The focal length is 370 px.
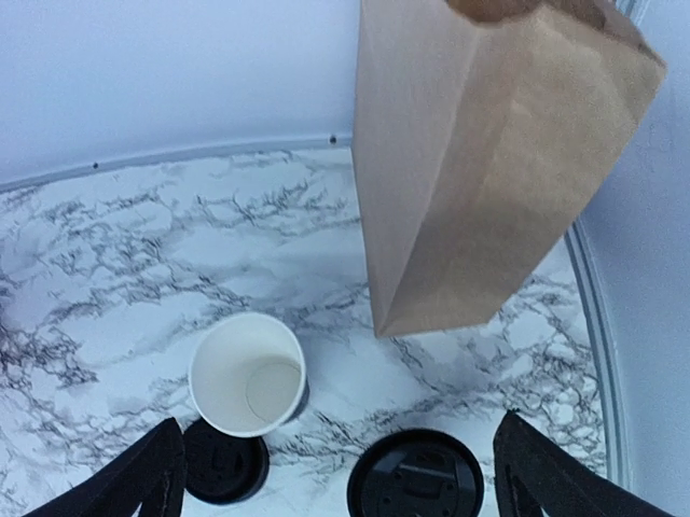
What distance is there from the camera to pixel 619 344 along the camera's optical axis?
1.122 ft

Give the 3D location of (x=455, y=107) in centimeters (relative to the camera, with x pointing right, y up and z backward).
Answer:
(4.2, 5.2, -11.8)

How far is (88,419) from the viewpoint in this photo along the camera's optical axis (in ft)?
1.085

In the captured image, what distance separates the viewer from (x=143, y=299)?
1.307 feet

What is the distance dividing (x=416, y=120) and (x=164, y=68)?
38.8cm

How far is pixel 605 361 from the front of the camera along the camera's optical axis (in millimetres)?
339

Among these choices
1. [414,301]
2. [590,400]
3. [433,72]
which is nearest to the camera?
[433,72]

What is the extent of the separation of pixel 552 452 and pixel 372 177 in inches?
11.14

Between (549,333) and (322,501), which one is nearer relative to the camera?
(322,501)

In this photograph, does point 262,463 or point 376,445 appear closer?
point 376,445

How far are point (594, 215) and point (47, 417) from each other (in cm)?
75.5

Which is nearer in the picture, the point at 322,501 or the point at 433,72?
the point at 433,72

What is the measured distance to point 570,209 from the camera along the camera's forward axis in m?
0.181

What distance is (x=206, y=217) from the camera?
449 millimetres

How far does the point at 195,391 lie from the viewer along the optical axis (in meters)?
0.244

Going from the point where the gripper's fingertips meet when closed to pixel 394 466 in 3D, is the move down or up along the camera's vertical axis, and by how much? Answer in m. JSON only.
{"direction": "down", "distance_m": 0.076}

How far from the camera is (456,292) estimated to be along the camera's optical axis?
273mm

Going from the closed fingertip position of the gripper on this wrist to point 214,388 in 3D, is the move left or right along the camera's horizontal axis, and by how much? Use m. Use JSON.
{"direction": "left", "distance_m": 0.098}

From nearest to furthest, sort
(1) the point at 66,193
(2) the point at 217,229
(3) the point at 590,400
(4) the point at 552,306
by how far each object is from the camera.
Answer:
(3) the point at 590,400 < (4) the point at 552,306 < (2) the point at 217,229 < (1) the point at 66,193

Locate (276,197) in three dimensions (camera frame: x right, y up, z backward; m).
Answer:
(-0.074, 0.072, -0.455)

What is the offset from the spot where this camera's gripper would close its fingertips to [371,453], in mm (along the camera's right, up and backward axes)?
(21, -74, -118)

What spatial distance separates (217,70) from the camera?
412mm

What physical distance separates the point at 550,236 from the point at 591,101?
10.9cm

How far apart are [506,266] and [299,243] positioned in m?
0.241

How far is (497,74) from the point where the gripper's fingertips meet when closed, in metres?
0.124

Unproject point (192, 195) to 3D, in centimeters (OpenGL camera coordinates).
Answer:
(-19.2, 8.0, -46.8)

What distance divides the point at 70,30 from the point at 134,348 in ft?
1.333
